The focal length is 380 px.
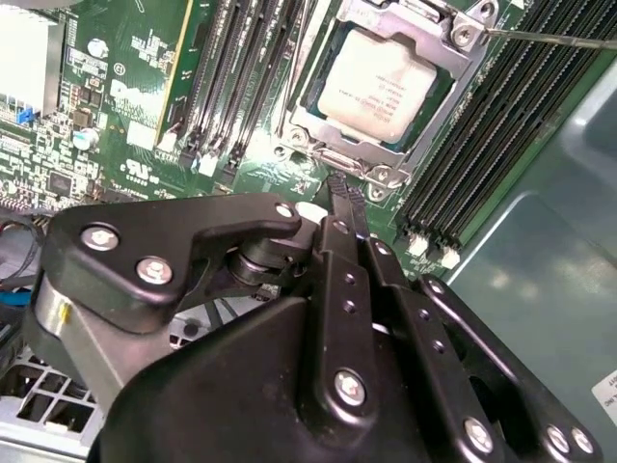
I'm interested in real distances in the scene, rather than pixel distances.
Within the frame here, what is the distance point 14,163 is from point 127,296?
0.190m

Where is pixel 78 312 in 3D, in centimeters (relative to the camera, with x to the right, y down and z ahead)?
(-4.1, 1.5, 6.8)

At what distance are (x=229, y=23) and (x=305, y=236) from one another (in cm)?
10.4

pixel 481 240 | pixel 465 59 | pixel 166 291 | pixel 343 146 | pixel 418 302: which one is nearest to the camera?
pixel 166 291

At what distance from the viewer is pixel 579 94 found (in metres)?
0.174

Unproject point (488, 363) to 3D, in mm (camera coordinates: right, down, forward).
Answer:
(47, 34, 98)

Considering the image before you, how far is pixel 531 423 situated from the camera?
8.0cm

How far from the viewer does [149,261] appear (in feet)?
0.235

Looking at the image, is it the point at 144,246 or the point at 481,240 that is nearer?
the point at 144,246

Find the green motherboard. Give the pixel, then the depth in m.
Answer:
(126, 135), 0.191 m

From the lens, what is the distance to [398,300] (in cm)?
9.6

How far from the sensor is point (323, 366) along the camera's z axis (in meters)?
0.064

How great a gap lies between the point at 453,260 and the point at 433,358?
137 millimetres

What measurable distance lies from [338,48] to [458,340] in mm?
126

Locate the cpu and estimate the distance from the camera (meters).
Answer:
(381, 81), 0.167 meters

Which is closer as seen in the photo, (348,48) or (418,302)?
(418,302)

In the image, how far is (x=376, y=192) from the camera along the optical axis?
0.670 ft

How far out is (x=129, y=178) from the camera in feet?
0.668

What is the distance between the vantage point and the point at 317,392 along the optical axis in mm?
60
